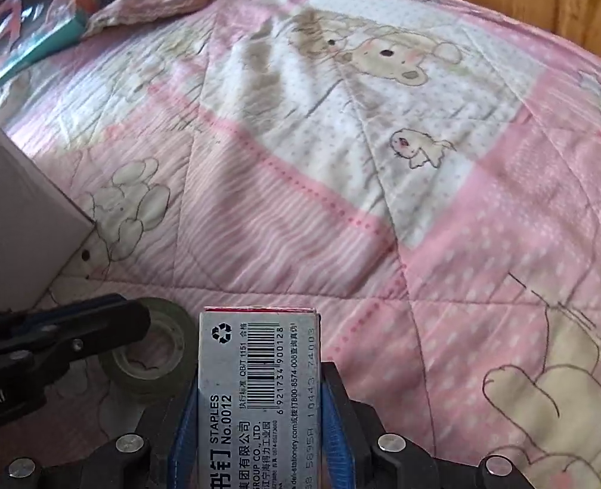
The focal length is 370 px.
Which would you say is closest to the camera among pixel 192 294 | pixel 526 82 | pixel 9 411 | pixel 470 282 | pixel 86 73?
pixel 9 411

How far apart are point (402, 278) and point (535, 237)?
0.073 m

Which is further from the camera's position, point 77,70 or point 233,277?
point 77,70

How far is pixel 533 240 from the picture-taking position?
0.152 metres

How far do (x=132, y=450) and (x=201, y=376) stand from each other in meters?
0.036

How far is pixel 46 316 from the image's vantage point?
13.3 cm

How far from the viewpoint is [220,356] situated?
0.337 ft

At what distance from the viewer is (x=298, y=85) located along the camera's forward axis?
0.251 m

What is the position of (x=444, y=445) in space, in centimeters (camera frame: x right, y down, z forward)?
(5.7, 7.3, 11.6)

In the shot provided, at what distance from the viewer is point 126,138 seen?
27.2 cm

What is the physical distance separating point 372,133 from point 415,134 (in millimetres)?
26

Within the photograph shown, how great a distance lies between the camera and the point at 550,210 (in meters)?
0.158

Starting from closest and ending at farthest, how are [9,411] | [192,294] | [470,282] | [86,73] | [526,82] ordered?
1. [9,411]
2. [470,282]
3. [192,294]
4. [526,82]
5. [86,73]

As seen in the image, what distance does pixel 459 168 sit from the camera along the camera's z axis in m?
0.183

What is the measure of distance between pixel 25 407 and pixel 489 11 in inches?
15.46

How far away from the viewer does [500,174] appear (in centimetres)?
17.5

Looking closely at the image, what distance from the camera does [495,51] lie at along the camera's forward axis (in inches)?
9.18

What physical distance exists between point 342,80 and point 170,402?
0.765 ft

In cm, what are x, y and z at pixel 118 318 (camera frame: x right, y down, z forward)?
(-7.7, 3.1, 14.1)

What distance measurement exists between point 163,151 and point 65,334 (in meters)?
0.164

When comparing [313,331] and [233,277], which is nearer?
[313,331]

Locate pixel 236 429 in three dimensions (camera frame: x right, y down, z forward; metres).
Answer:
(-0.017, 0.052, 0.093)

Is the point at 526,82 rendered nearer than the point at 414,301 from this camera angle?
No
